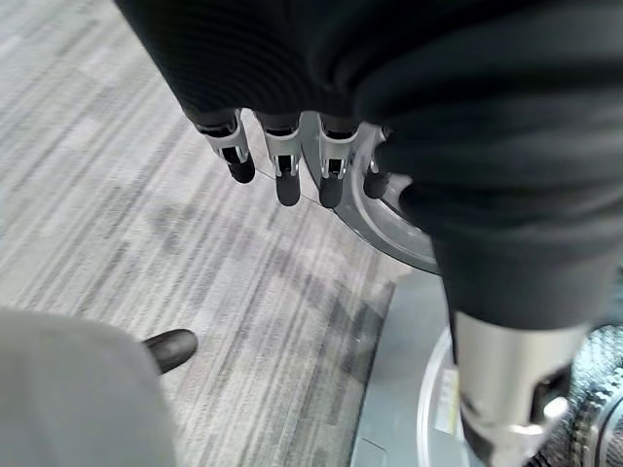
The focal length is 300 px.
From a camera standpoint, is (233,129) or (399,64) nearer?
(399,64)

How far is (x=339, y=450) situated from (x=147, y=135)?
72.9 centimetres

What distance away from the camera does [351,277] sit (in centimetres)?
71.5

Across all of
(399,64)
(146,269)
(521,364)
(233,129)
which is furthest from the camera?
(146,269)

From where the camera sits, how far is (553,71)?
0.043 metres

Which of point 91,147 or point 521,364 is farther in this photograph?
point 91,147

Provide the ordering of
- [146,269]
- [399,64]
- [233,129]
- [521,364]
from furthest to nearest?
[146,269]
[233,129]
[521,364]
[399,64]

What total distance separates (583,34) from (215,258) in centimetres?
60.9

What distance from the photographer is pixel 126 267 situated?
0.537 meters

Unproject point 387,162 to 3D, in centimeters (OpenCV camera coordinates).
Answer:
(1.7, -2.2, 7.5)

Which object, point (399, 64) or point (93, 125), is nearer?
point (399, 64)

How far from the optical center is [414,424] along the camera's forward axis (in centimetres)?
48.9

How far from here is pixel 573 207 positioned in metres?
0.055

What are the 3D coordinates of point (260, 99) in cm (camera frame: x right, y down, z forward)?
(-1.6, -4.3, 8.6)

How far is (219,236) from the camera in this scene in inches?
24.05

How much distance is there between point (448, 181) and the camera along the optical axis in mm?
64

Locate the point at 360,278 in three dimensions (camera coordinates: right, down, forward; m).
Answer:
(0.101, 0.065, 0.725)

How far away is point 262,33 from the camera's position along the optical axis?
2.52 inches

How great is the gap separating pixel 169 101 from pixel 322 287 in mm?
503

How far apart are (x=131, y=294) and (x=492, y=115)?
0.604 m

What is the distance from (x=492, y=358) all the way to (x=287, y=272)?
584 mm

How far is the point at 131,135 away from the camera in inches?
23.13

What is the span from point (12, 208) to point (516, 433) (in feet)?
2.285
